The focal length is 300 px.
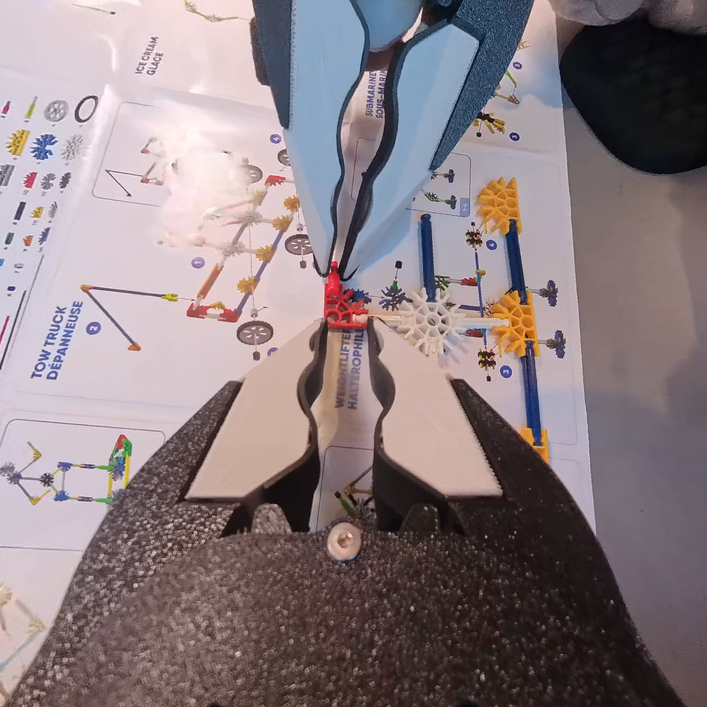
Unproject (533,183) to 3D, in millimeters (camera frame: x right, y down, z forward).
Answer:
(116, -110, 192)

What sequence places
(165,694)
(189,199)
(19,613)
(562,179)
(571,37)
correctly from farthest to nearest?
(571,37)
(562,179)
(189,199)
(19,613)
(165,694)

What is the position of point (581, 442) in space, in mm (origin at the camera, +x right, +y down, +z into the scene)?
(122, 48, 158)

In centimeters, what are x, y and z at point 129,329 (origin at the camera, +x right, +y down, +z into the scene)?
(-11.3, -1.2, 15.0)

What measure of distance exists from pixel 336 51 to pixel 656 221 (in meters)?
0.22

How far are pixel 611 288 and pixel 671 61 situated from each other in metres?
0.17

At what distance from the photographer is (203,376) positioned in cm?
14.9

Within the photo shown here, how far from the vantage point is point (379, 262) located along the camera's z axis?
0.561 ft

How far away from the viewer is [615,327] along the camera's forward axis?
0.17 m

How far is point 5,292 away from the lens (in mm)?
148

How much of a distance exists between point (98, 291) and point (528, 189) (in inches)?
10.13

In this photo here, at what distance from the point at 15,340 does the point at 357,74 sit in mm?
193

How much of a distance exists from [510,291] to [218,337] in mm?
167

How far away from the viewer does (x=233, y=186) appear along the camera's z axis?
0.17 m

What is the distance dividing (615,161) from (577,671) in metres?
0.28

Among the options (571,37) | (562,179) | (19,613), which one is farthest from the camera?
(571,37)

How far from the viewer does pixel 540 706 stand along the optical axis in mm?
37

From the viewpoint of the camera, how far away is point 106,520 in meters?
0.06

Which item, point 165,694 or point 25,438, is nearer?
point 165,694

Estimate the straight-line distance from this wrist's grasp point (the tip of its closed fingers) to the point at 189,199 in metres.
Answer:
0.12

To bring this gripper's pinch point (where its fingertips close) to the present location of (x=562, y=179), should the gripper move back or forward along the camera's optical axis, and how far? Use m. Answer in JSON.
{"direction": "forward", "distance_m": 0.042}

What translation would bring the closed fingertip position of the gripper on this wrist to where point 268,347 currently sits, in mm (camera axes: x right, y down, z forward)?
(-45, 11, 2)

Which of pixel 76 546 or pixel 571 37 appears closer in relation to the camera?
pixel 76 546

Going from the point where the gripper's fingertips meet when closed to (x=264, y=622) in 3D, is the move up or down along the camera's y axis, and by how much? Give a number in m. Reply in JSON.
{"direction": "down", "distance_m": 0.053}

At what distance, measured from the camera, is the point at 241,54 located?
0.629 ft

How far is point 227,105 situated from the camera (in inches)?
7.22
